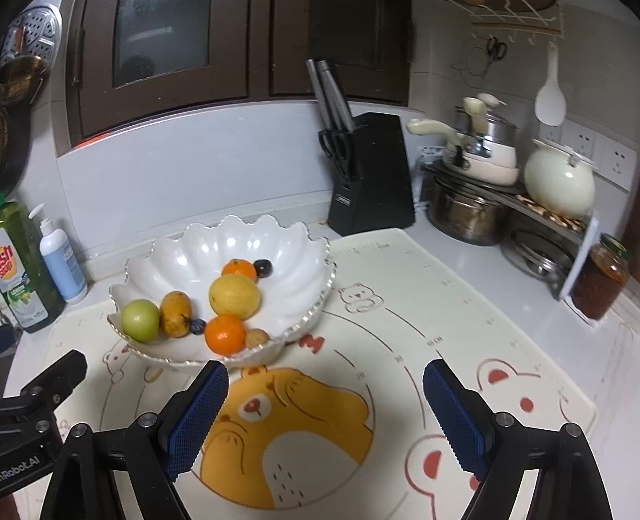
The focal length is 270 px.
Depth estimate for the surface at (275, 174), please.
19.7 inches

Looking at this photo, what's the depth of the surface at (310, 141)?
19.4 inches

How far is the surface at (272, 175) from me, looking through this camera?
19.6 inches

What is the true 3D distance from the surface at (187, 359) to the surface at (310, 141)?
16.8 inches

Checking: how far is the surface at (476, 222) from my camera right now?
19.0 inches

